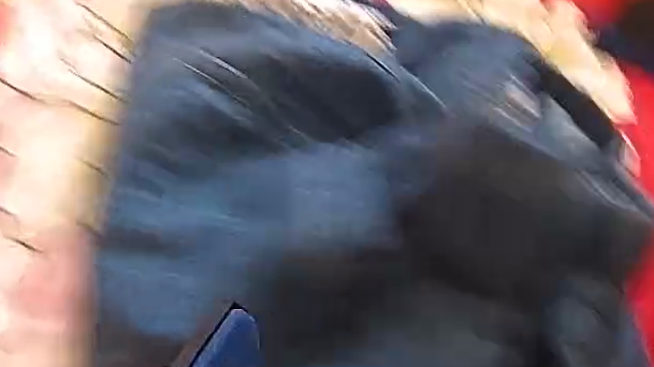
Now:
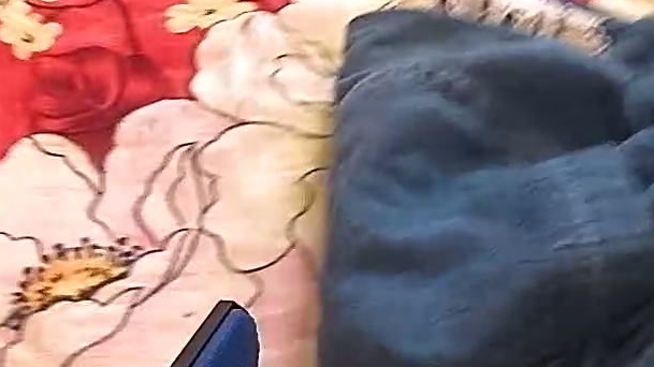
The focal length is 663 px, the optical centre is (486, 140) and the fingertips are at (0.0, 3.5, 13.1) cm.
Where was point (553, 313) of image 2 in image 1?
[295, 301]
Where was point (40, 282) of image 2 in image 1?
out of view
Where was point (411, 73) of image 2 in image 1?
[190, 62]
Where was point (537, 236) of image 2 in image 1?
[287, 228]
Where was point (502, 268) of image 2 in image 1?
[252, 257]
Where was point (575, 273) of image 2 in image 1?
[317, 264]
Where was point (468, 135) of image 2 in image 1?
[237, 126]
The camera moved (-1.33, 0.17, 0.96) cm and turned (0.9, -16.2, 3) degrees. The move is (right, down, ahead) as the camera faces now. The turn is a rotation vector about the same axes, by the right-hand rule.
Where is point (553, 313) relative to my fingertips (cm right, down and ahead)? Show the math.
Match in image 1: (295, 301)
Lens distortion: too large to triangulate
Depth ≈ 14.5 cm
Right of the camera = (x - centre x) * depth / focal length = (553 - 486) * 14.5 / 663 = 1.5 cm
Down from the camera = (y - centre y) * depth / focal length = (313 - 140) * 14.5 / 663 = 3.8 cm
From the fingertips = (right, down, depth) - fingertips = (1.5, 3.8, 14.5) - (0.0, 3.5, 13.1) = (1.5, 0.3, 1.4) cm
Between the fingers? maybe
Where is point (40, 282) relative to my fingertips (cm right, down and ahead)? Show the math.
Match in image 1: out of view, so can't triangulate
Depth ≈ 14.6 cm
Right of the camera ≈ -12.0 cm
Down from the camera ≈ 3.8 cm
From the fingertips = (right, down, depth) - fingertips = (-12.0, 3.8, 14.6) - (0.0, 3.5, 13.1) = (-12.0, 0.3, 1.5) cm
Between the fingers? no
